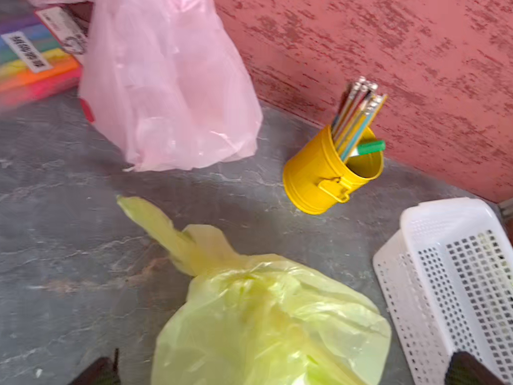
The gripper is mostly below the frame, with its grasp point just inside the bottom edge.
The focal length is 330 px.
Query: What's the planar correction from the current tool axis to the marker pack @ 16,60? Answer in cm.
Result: 28.0 centimetres to the left; 3.6 centimetres up
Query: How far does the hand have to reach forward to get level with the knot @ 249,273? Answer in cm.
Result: 12.9 centimetres
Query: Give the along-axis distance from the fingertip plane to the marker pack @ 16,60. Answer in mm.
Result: 305 millimetres
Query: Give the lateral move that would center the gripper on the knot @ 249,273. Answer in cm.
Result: 2.5 centimetres to the left
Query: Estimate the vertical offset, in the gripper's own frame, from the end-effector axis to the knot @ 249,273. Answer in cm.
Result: 8.0 centimetres down
